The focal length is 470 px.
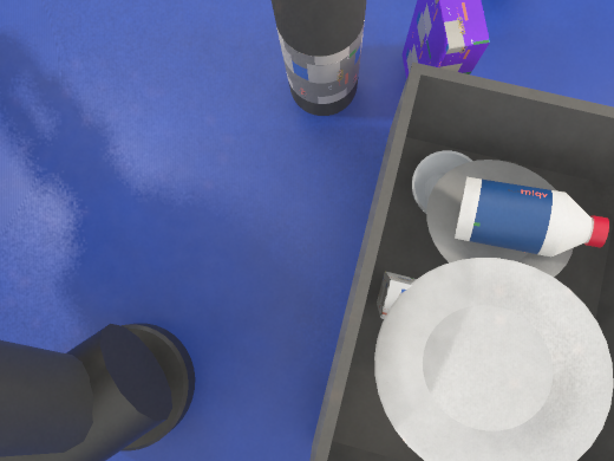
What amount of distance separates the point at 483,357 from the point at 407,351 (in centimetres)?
7.1

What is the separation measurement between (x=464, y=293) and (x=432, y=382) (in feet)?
0.30

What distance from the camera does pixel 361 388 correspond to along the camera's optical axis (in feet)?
1.84

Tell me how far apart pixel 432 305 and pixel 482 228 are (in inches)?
3.60

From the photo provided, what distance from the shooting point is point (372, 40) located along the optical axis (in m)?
0.62

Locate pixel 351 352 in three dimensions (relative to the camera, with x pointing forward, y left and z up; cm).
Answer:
(40.4, -3.8, -10.5)

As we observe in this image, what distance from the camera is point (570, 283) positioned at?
56.2cm

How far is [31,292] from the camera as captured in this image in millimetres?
602

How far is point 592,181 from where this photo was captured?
577mm

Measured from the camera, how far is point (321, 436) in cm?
39.7

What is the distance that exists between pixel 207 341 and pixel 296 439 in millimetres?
158

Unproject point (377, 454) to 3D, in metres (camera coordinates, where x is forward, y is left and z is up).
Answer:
(0.547, -0.082, -0.259)

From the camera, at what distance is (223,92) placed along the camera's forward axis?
24.53 inches

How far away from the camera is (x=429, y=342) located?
46.8cm

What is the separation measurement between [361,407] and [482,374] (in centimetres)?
17.4

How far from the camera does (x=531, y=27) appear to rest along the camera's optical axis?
2.004 feet

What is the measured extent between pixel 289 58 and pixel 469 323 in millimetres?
323

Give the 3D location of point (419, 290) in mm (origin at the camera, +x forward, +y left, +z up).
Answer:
(482, -115, -61)
